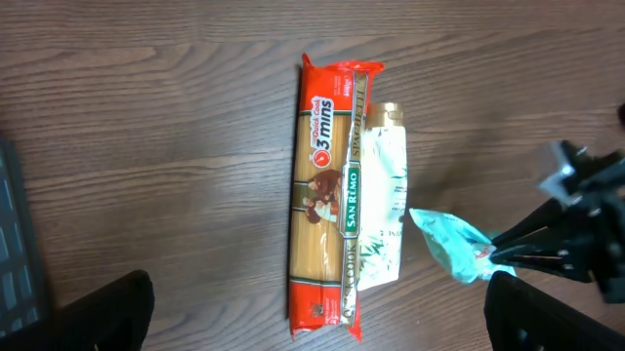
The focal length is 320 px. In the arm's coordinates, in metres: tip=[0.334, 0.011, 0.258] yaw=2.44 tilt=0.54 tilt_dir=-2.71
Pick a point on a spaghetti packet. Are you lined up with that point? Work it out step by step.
Spaghetti packet: pixel (337, 83)
Where the gripper would land: (253, 211)
Error right in the picture ≈ 0.081 m
Error up in the picture ≈ 0.138 m
Picture right, in the arm's axes = (cos(yaw), sin(yaw)) = (cos(2.44), sin(2.44)) = (-0.764, 0.645)
Picture up, in the arm's axes = (-sin(yaw), cos(yaw)) = (-0.645, -0.764)
Move = error right × picture right + error up × picture up = 0.081 × (-0.764, 0.645) + 0.138 × (-0.645, -0.764) = (-0.151, -0.053) m
Goal = tip + move = (0.334, 0.011) + (-0.151, -0.053) = (0.183, -0.042) m
Distance to move = √((-0.151)² + (-0.053)²) = 0.160 m
Lined up (within 0.02 m)? 0.160 ≥ 0.02, so no
